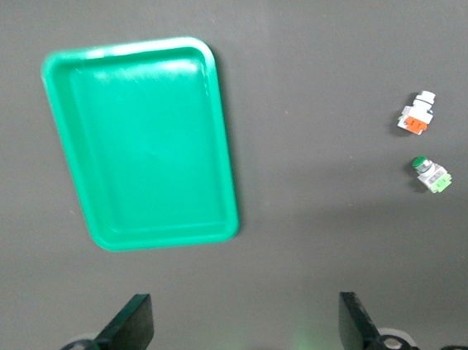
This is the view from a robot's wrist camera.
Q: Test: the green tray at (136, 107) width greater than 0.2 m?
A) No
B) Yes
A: B
